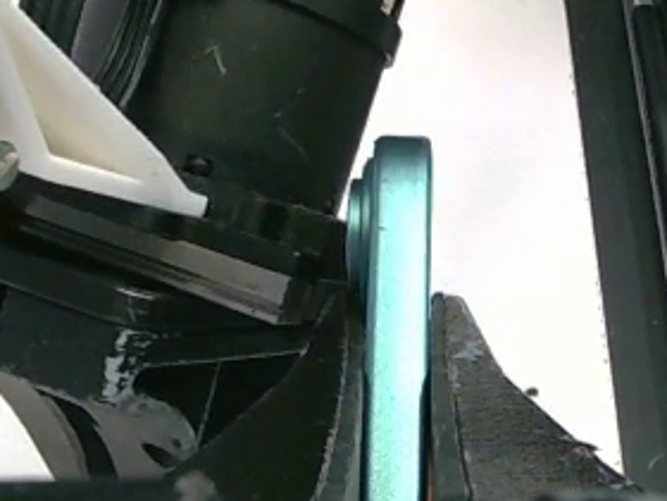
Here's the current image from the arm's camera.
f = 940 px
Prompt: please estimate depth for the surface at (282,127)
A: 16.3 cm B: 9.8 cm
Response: A

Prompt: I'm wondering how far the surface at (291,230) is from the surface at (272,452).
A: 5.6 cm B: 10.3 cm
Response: A

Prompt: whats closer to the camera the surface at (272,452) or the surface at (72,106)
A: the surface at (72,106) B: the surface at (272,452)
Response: B

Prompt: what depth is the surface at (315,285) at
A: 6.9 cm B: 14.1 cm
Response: B

